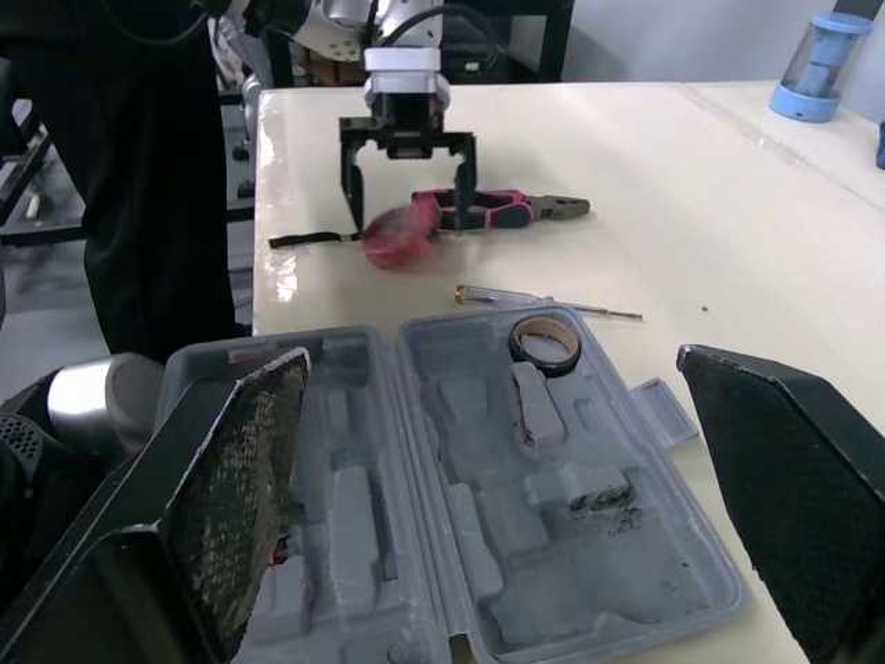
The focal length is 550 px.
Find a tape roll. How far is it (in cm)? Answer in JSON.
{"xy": [535, 325], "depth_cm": 34.1}
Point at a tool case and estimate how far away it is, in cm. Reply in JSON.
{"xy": [495, 504], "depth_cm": 25.4}
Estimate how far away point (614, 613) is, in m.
0.221
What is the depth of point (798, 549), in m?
0.068
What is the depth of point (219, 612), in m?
0.063
